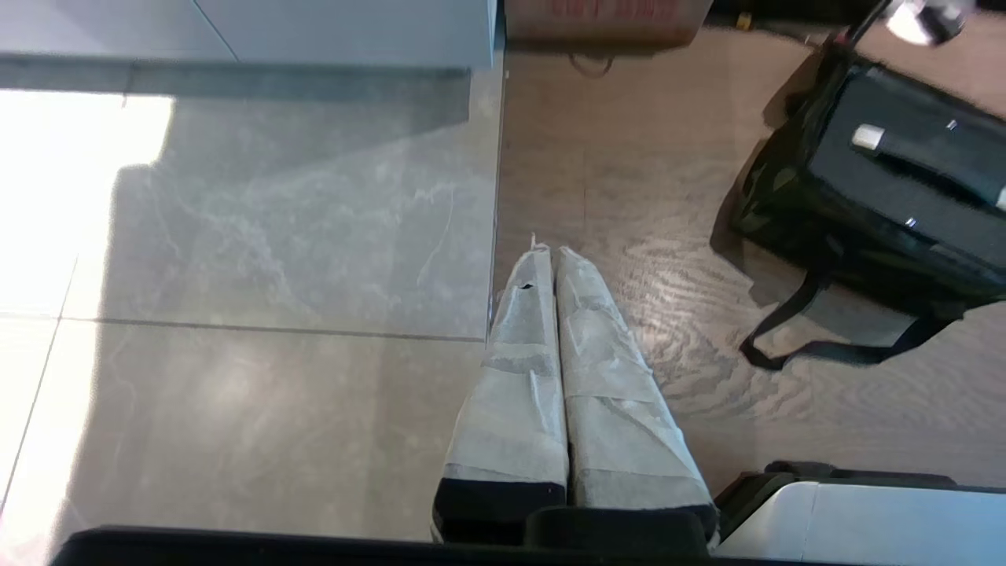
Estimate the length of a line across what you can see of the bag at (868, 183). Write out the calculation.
Actual span ≈ 39.2 cm
Endpoints: (868, 60), (868, 363)
Apparent span = 363 − 60 = 303 px
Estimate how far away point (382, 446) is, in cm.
65.3
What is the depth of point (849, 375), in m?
0.677
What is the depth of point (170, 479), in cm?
64.9
